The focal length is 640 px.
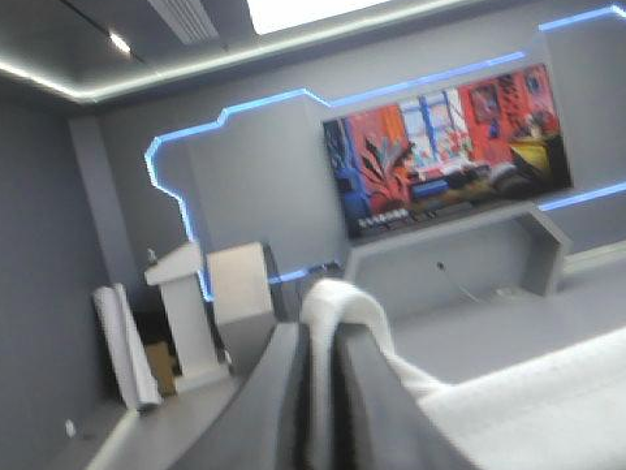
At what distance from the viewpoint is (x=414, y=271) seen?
4.71m

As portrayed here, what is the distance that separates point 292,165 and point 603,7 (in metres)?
2.51

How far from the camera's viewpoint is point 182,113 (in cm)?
480.5

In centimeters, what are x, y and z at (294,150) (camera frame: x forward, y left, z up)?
(470.6, 13.4, 62.5)

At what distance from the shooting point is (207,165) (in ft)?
15.67

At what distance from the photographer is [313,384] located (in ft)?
0.37

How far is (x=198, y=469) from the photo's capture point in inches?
2.90

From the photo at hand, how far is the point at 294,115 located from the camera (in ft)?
15.32

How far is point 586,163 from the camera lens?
4.71 metres

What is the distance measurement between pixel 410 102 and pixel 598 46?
1.39m

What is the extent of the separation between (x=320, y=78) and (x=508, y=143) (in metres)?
1.46

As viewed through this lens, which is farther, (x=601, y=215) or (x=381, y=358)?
(x=601, y=215)

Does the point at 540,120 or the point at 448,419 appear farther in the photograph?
the point at 540,120

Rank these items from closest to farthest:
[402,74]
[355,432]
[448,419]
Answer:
[355,432]
[448,419]
[402,74]

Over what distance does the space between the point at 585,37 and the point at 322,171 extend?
2.12m

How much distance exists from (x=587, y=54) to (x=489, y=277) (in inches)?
69.36

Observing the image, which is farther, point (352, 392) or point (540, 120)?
point (540, 120)

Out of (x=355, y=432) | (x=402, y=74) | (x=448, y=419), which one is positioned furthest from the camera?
(x=402, y=74)

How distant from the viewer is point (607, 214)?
4.73m

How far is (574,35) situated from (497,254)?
1.67 meters

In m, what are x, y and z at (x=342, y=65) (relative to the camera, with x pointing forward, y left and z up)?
(4.649, -0.219, 1.242)

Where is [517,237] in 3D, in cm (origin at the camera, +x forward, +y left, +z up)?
(469.0, -148.6, -1.7)

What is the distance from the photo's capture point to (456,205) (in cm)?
475.2
